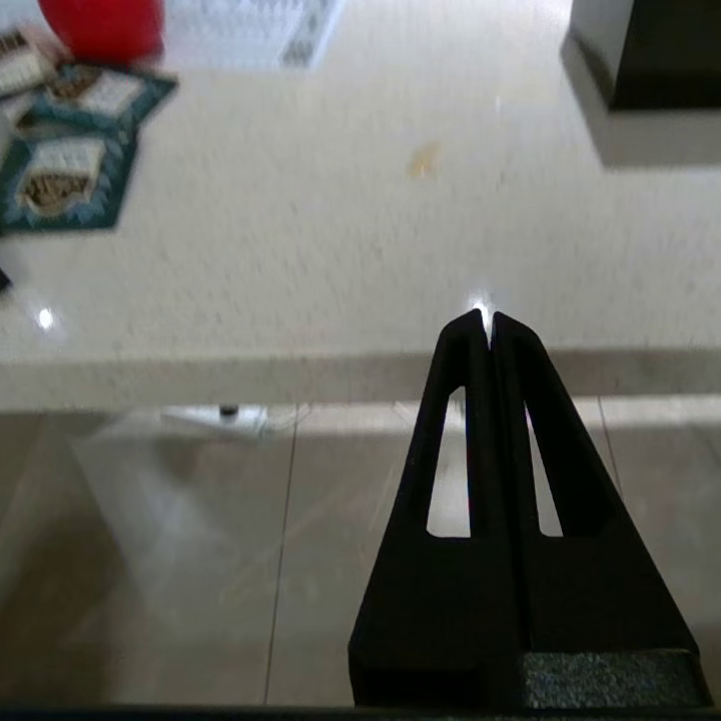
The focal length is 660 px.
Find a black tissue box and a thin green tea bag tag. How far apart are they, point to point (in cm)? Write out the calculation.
Black tissue box: pixel (682, 53), depth ≈ 37.9 cm
Thin green tea bag tag: pixel (98, 98), depth ≈ 38.3 cm
Offset across the image ≈ 34.3 cm
Depth offset = 38.3 − 37.9 = 0.4 cm
Total distance = √(offset across the image² + depth offset²) = √(34.3² + 0.4²) = 34.3 cm
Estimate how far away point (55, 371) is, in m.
0.272
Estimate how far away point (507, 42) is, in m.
0.465
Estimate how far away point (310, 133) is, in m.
0.386
